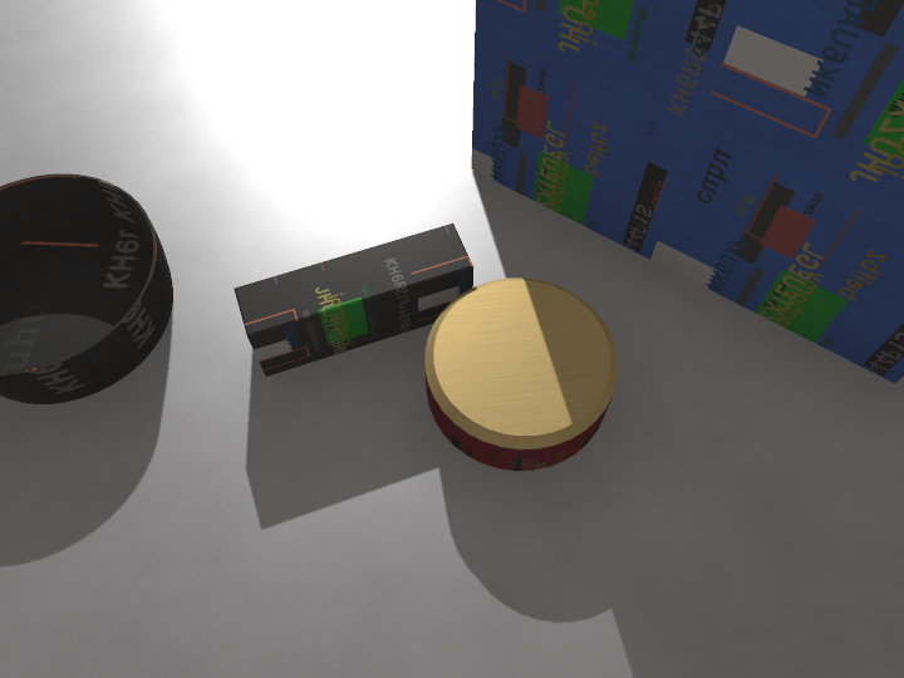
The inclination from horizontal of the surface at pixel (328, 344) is 90°.
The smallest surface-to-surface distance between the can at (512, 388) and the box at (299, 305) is 5mm.
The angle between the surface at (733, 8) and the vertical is 0°.
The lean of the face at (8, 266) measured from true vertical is 90°.
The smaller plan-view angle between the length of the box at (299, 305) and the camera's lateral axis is 20°.
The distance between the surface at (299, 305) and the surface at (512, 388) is 101mm.
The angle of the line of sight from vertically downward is 29°.
